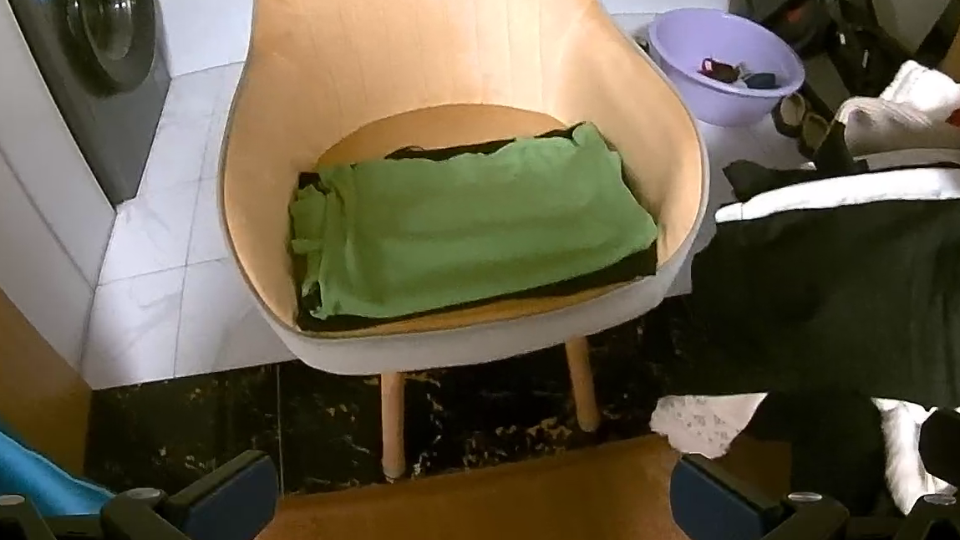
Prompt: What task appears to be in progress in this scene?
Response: Garments appear to be being folded and stacked on a chair.

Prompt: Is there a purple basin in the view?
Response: Yes, there is one.

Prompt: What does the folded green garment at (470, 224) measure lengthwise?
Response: Looks like 407mm.

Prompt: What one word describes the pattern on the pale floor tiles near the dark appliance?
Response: Marbled

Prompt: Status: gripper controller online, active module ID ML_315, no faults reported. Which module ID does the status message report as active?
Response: The active module ID is ML_315.

